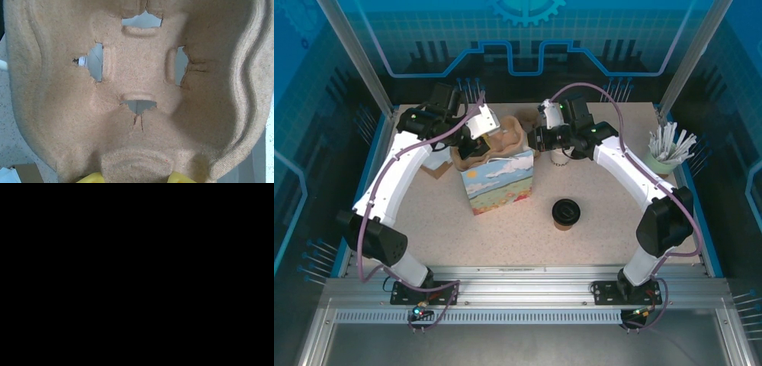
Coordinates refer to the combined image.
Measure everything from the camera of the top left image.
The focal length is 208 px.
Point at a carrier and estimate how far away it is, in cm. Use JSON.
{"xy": [144, 73], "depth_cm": 10.9}
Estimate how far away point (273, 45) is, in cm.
7.4
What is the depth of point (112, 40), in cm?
10.3
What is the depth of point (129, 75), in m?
0.109
